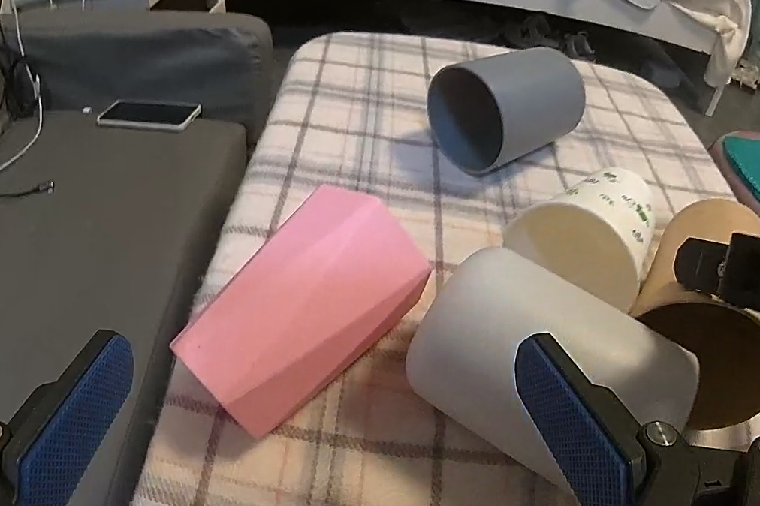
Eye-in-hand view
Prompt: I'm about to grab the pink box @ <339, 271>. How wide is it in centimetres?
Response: about 6 centimetres

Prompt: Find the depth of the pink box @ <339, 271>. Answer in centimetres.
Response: about 17 centimetres

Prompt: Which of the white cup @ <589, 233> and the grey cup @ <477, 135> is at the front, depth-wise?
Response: the white cup

